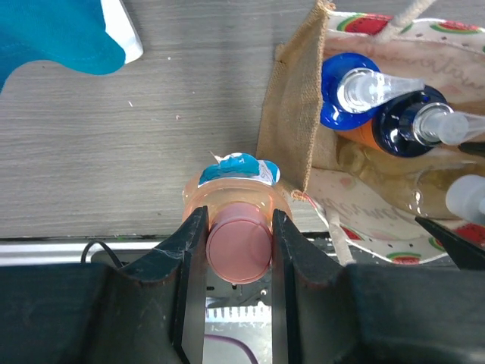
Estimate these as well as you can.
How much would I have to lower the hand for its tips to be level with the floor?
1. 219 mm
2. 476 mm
1
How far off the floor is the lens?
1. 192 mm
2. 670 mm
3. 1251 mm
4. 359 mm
4
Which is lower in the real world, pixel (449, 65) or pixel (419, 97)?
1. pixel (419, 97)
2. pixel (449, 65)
2
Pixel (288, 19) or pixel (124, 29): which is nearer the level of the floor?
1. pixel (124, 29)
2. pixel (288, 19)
2
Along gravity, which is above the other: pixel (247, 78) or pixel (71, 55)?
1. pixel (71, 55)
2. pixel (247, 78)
1
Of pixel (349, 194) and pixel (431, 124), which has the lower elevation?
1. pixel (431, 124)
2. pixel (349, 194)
2
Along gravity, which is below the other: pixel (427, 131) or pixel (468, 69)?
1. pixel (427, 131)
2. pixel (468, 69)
2
